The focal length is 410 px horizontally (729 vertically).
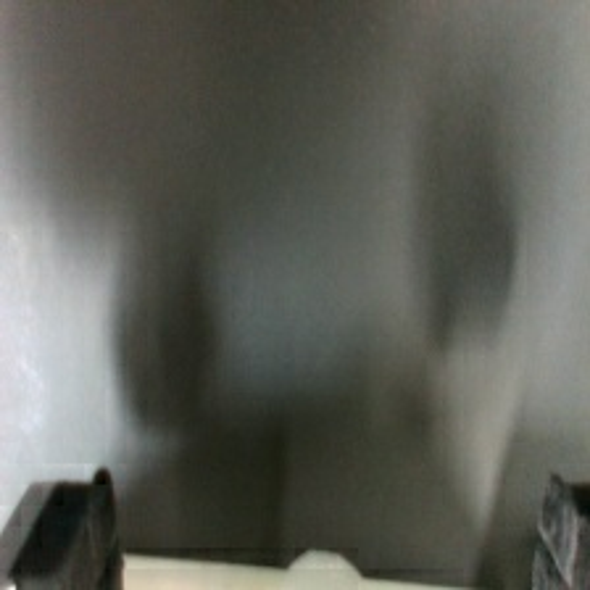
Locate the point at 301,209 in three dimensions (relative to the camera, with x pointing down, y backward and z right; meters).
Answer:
(-0.009, -0.083, 0.000)

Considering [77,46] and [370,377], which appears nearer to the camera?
[77,46]

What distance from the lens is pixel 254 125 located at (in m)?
0.078

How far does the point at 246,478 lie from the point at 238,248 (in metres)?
0.034

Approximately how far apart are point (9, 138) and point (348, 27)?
6.3 centimetres

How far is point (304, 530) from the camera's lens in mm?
107

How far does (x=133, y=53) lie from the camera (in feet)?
0.242

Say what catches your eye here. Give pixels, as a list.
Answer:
- cabinet (317, 570)

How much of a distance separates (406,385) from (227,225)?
4.6 cm

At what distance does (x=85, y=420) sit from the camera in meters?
0.094

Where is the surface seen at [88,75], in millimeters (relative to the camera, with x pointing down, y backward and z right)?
(-22, -74, -37)

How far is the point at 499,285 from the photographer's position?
0.297 feet

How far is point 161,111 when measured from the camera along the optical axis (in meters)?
0.076

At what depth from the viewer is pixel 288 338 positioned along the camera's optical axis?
0.091 meters

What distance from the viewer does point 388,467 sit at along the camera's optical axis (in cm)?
10.2

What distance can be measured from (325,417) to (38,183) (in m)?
0.065

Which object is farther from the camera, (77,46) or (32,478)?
(32,478)

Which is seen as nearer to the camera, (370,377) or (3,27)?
(3,27)
